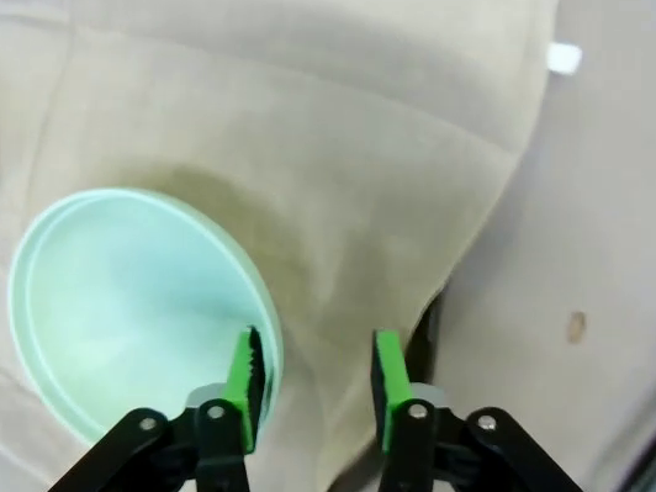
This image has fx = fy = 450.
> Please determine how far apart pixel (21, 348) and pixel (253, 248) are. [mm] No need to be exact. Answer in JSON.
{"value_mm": 110}
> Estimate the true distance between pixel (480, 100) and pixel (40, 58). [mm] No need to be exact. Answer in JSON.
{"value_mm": 207}
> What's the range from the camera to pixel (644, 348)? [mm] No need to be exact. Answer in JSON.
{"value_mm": 182}
